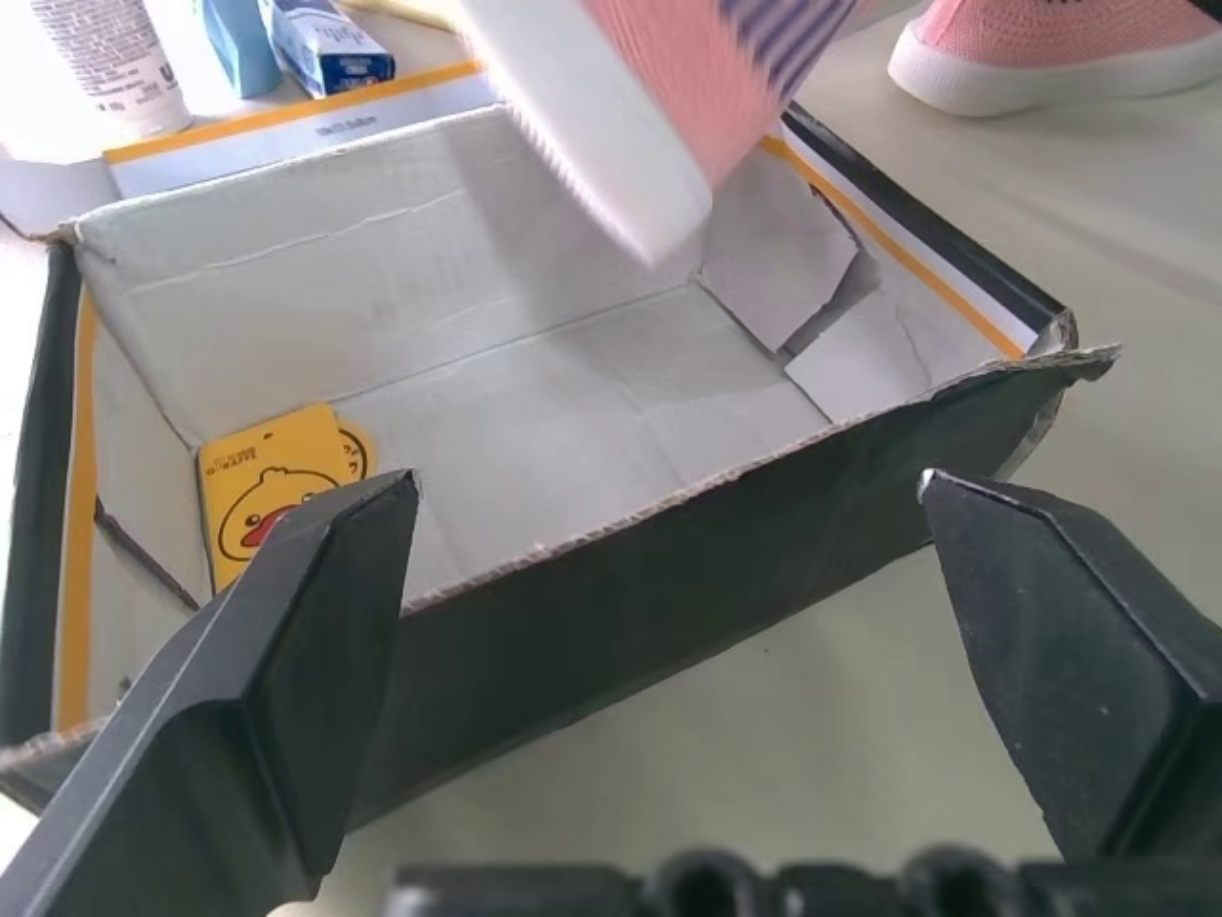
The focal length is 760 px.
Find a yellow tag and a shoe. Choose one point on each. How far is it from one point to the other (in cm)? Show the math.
Yellow tag: at (264, 469), depth ~ 21.1 cm
Shoe: at (978, 58), depth ~ 32.5 cm
Gap across the image ~ 31.5 cm
Depth gap = 32.5 - 21.1 = 11.4 cm
Distance = sqrt(gap across the image**2 + depth gap**2) = sqrt(31.5**2 + 11.4**2) = 33.5 cm
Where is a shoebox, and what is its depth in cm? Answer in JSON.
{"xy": [673, 453], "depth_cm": 21.7}
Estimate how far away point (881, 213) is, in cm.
19.4
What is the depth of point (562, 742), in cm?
15.8
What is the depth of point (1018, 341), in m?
0.167
